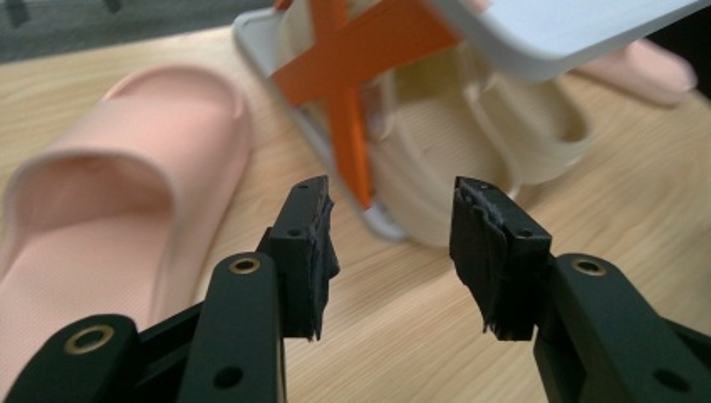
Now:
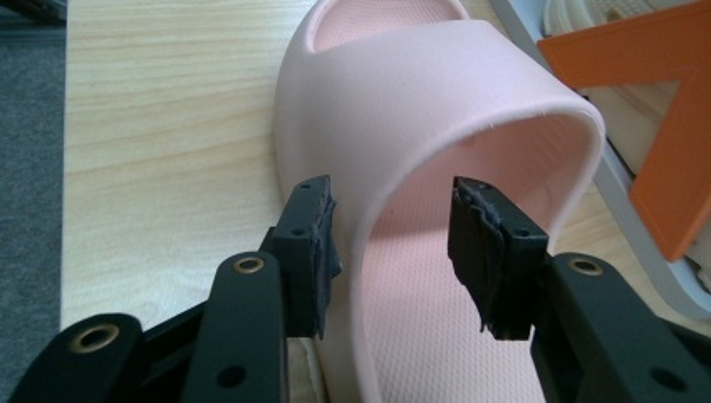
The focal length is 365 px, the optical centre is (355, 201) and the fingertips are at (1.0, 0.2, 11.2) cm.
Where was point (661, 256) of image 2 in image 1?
[361, 205]
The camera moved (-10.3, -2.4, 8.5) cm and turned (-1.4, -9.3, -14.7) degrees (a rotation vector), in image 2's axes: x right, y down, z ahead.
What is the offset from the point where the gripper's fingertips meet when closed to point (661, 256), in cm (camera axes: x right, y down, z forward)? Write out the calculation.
Same point in image 1: (361, 205)
Lens distortion: small
With the camera's turn undone = (361, 205) rotated by (1.4, 9.3, 14.7) degrees = (420, 205)
Shift in x = 420 − 661 = -241 px
Pixels from centre = 420 − 355 = 65 px
Depth = (focal length × move right − pixels from centre × move ahead) ÷ shift = (365 × (-10.3) − 65 × 8.5) ÷ (-241) = (-3759.5 − 552.5) ÷ (-241) = -4312 ÷ (-241) = 17.9 cm
Right of the camera ≈ 15.2 cm
Down from the camera ≈ 2.7 cm
From the fingertips = (right, down, depth) − fingertips = (15.2, 2.7, 17.9) − (1.0, 0.2, 11.2) = (14.2, 2.5, 6.7) cm
Between the fingers? no
